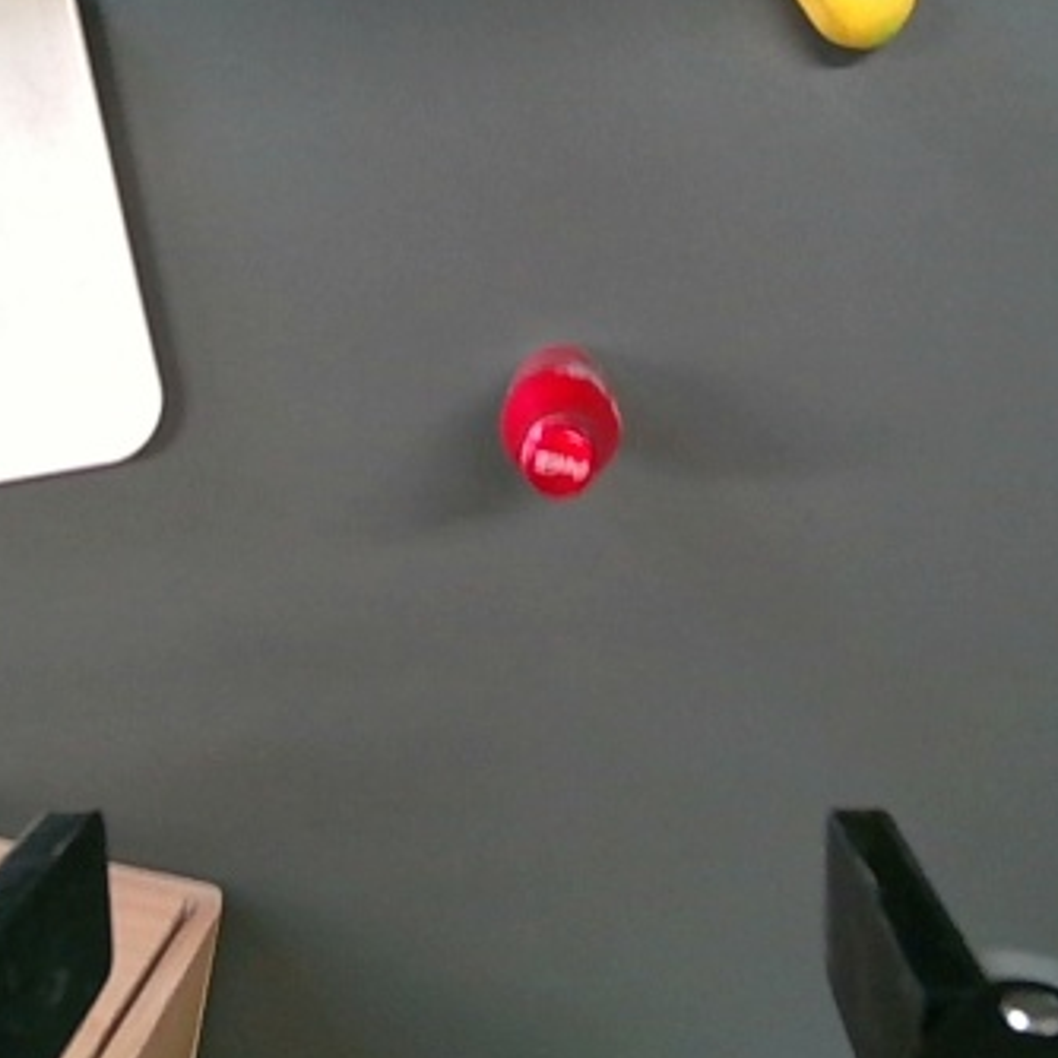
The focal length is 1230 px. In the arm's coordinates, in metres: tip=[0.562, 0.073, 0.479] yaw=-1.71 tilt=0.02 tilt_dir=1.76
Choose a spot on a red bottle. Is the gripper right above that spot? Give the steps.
Red bottle: pixel (562, 419)
Going straight down, the gripper lands at: (522, 447)
Offset right in the picture ≈ 0.015 m
Offset up in the picture ≈ 0.010 m
Picture right, in the arm's axes = (cos(yaw), sin(yaw)) = (cos(-1.71), sin(-1.71)) = (-0.139, -0.990)
Picture up, in the arm's axes = (-sin(yaw), cos(yaw)) = (0.990, -0.139)
Move = offset right * picture right + offset up * picture up = 0.015 * (-0.139, -0.990) + 0.010 * (0.990, -0.139) = (0.008, -0.016) m
Goal = tip + move = (0.562, 0.073) + (0.008, -0.016) = (0.570, 0.057) m
Distance to move = sqrt(0.008^2 + (-0.016)^2) = 0.018 m
Lined up (within 0.02 m)? 0.018 < 0.02, so yes
